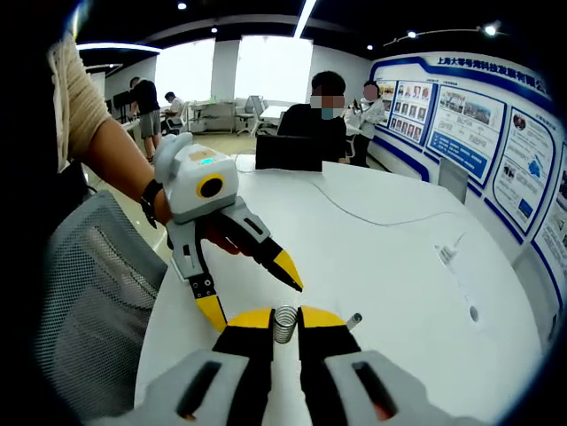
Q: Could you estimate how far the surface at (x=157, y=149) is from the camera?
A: 13.7 centimeters
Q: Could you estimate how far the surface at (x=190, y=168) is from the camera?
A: 13.9 centimeters
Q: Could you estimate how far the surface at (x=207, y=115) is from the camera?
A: 386.4 centimeters
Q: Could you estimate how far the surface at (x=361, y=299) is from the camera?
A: 25.4 centimeters
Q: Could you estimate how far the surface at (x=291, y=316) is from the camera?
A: 11.6 centimeters
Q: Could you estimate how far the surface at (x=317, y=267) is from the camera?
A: 30.0 centimeters
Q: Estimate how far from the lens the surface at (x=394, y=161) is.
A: 292.4 centimeters
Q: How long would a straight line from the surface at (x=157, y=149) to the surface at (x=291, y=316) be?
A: 18.4 centimeters
